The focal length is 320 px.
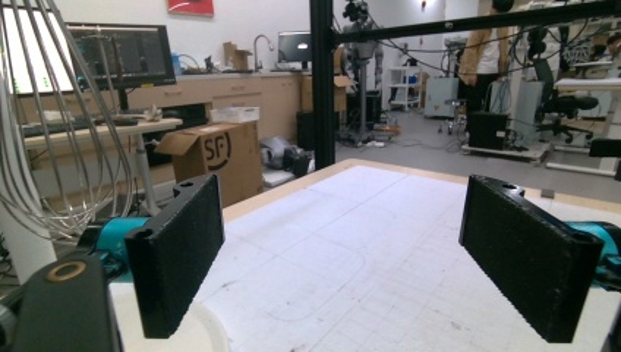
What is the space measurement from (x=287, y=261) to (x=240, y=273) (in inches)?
2.26

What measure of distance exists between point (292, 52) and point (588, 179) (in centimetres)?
308.0

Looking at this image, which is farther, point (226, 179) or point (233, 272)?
point (226, 179)

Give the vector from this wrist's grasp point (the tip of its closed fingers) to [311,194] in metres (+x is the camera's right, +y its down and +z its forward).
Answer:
(-0.009, 0.026, 0.477)

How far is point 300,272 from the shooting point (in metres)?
0.367

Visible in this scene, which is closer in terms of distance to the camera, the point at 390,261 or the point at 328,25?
the point at 390,261

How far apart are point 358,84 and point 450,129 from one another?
127.8cm

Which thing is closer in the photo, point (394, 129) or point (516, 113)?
point (516, 113)

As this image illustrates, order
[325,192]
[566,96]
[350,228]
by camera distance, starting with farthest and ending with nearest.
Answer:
[566,96], [325,192], [350,228]

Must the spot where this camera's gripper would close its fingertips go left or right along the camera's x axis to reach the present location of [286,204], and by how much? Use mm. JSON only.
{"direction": "left", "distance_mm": 52}

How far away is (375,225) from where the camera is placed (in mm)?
472

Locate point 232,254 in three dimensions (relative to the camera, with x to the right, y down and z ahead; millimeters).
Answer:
(-101, 100, 407)

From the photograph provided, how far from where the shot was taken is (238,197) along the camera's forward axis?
6.900ft

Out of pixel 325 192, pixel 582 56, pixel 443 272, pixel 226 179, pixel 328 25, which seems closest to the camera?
pixel 443 272

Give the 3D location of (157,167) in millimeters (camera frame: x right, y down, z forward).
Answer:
(-1226, -65, 2535)

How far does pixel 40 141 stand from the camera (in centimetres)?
120.1

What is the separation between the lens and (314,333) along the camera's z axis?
0.282m

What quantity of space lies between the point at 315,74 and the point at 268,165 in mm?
1378

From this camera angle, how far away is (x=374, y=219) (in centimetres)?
48.9

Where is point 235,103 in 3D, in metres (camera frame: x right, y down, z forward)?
(-0.705, -0.676, 2.962)

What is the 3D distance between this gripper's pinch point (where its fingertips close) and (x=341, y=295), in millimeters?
244

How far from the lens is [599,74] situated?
9.033 ft

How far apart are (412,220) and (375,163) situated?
0.357 meters

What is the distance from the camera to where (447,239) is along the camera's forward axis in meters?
0.423

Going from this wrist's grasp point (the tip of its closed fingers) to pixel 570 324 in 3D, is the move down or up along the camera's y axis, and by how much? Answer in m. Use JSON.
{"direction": "down", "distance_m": 0.024}

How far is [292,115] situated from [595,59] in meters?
2.832

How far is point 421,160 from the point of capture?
294.0cm
